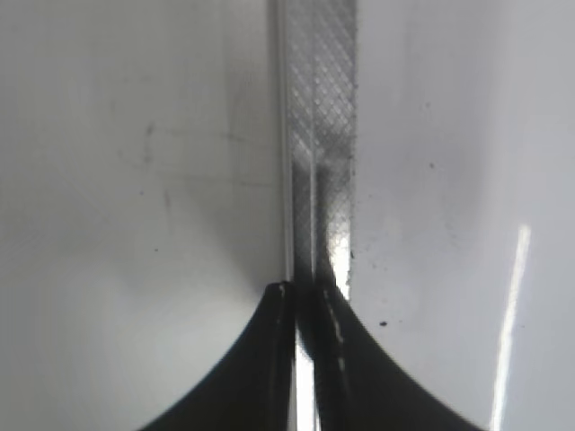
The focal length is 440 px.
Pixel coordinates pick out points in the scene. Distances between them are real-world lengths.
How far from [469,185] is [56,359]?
12.4cm

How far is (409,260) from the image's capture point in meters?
0.127

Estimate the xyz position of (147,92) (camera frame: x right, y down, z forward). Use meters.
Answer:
(-0.033, -0.026, 0.105)

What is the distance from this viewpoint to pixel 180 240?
118 millimetres

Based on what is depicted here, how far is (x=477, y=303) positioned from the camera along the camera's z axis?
0.134 metres

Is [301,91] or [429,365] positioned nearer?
[301,91]

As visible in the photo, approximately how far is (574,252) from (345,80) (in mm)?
88

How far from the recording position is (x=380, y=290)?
0.129 m

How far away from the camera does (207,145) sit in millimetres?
111

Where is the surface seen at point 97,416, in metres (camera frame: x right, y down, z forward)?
(-0.056, 0.064, 0.132)

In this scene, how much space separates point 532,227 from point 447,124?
0.042m

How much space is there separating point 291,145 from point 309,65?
0.020m

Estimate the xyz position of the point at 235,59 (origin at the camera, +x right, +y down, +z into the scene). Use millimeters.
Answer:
(-12, -34, 105)

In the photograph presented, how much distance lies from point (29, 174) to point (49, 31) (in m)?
0.034

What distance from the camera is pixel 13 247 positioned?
0.371ft

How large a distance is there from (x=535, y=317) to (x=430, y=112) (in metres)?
0.076

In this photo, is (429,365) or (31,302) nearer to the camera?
(31,302)

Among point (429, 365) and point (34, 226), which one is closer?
point (34, 226)

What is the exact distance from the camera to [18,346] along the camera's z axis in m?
0.122

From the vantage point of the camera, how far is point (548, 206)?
126 millimetres

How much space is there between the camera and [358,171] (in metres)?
0.117
